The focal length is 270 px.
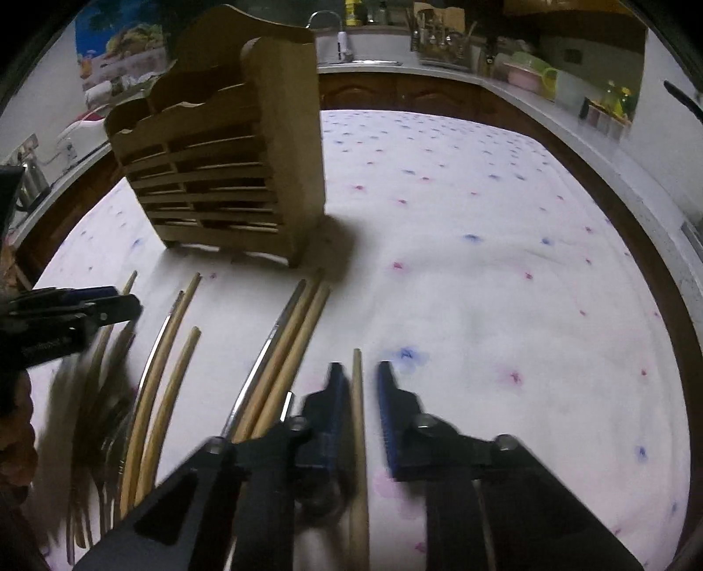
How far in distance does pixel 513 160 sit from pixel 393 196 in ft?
0.697

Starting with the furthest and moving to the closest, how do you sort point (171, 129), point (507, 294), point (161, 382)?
point (507, 294) > point (161, 382) > point (171, 129)

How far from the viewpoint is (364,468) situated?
100 mm

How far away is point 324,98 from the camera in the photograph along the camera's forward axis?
3.096 feet

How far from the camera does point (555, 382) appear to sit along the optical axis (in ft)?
0.375

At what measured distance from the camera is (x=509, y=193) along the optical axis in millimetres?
224

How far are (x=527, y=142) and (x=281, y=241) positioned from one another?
1.482 ft

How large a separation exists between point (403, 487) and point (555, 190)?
0.331m

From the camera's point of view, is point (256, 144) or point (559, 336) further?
point (559, 336)

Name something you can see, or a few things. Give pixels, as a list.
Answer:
- sink tap (342, 38)
- kettle (31, 180)

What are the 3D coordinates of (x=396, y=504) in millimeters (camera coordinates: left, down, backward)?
(-17, 85, -89)

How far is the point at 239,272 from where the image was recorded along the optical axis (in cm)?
17.0

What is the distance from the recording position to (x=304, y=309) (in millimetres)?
150

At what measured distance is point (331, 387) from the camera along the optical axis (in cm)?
10.5

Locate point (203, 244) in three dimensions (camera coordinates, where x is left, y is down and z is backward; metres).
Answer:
(0.117, -0.044, -0.179)

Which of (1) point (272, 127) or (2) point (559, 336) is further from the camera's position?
(2) point (559, 336)

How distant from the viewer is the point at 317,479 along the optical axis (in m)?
0.066

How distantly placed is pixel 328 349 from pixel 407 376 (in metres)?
0.042
